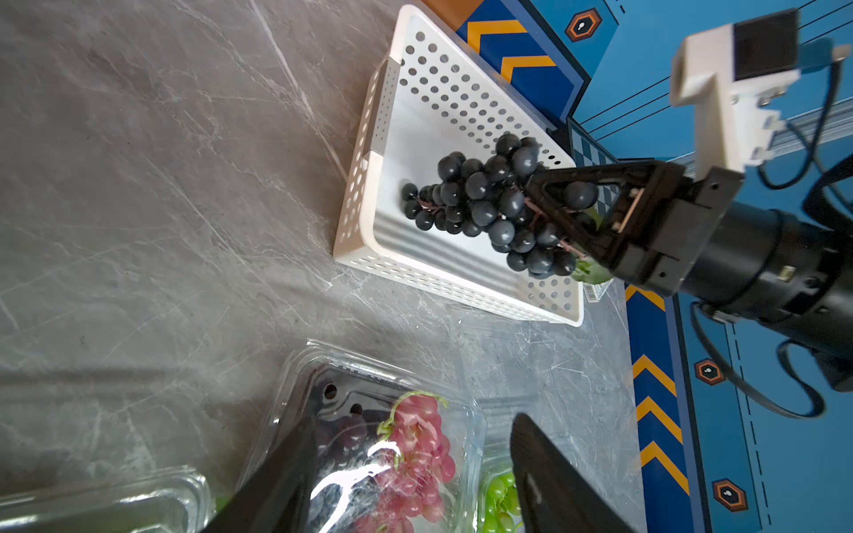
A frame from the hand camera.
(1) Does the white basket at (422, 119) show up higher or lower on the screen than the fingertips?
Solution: The white basket at (422, 119) is higher in the photo.
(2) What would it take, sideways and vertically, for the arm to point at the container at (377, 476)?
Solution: Slide 2.5cm to the left and 11.3cm down.
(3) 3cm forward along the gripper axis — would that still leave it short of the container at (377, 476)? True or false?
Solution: True
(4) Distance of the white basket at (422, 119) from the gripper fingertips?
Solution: I estimate 32.9cm.
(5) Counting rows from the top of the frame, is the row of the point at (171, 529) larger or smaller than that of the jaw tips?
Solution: The row number is larger for the point at (171, 529).
